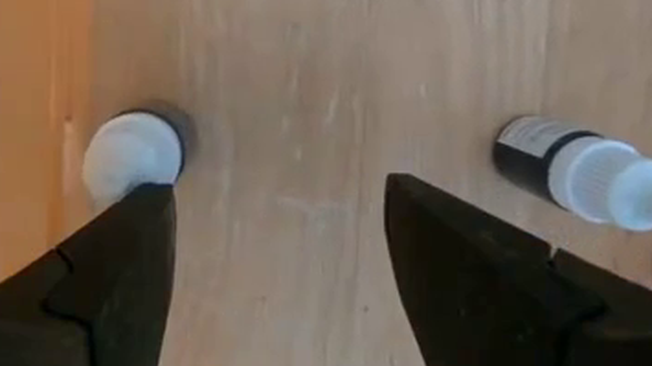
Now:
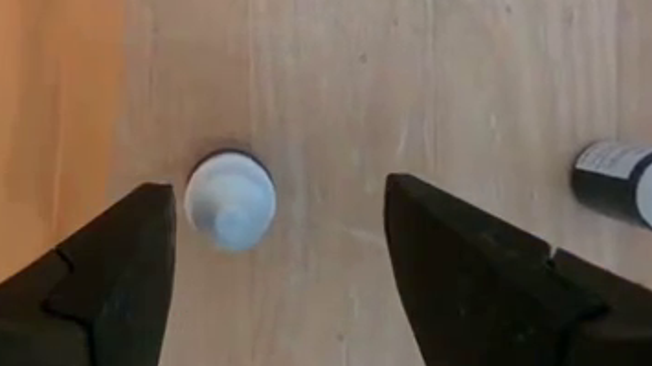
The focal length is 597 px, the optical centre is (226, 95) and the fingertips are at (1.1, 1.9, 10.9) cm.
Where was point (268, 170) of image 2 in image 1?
[195, 135]
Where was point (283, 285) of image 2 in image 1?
[209, 250]
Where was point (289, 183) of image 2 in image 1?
[218, 149]
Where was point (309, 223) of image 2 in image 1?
[236, 190]
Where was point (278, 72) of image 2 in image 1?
[209, 36]
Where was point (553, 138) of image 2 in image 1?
[480, 111]
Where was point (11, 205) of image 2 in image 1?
out of view
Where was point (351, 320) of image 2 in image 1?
[274, 285]
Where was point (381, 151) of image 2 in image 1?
[311, 119]
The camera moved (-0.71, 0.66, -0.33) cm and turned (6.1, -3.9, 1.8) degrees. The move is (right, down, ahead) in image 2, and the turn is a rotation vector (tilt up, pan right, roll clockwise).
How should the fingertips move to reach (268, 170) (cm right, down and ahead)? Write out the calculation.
Same point in image 1: (195, 135)
Lens distortion: small
Without the rotation = (195, 135) rotated by (-6.1, 3.9, -1.8) degrees = (238, 200)
Disparity in x = 238 - 268 = -30 px
Pixels from centre = 238 - 226 = 12 px
Depth = (focal length * move right - pixels from centre * move ahead) / disparity = (597 * (-0.71) - 12 * (-0.33)) / (-30) = (-423.87 - (-3.96)) / (-30) = -419.91 / (-30) = 14.0 cm
Right of the camera = (x - centre x) * depth / focal length = (268 - 226) * 14.0 / 597 = 1.0 cm
Down from the camera = (y - centre y) * depth / focal length = (170 - 95) * 14.0 / 597 = 1.8 cm
From the fingertips = (right, down, depth) - fingertips = (1.0, 1.8, 14.0) - (1.1, 1.9, 10.9) = (-0.1, -0.1, 3.1) cm
Would the fingertips close on that exact spot? no
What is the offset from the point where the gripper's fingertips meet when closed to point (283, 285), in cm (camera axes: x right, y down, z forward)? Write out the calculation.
Same point in image 1: (209, 250)
Lens distortion: small
Without the rotation = (209, 250) rotated by (-6.1, 3.9, -1.8) degrees = (256, 320)
Disparity in y = 320 - 285 = 35 px
Pixels from centre = 320 - 95 = 225 px
Depth = (focal length * move down - pixels from centre * move ahead) / disparity = (597 * 0.66 - 225 * (-0.33)) / 35 = (394.02 - (-74.25)) / 35 = 468.27 / 35 = 13.4 cm
Right of the camera = (x - centre x) * depth / focal length = (283 - 226) * 13.4 / 597 = 1.3 cm
Down from the camera = (y - centre y) * depth / focal length = (285 - 95) * 13.4 / 597 = 4.3 cm
From the fingertips = (right, down, depth) - fingertips = (1.3, 4.3, 13.4) - (1.1, 1.9, 10.9) = (0.2, 2.4, 2.5) cm
Would the fingertips close on that exact spot? no
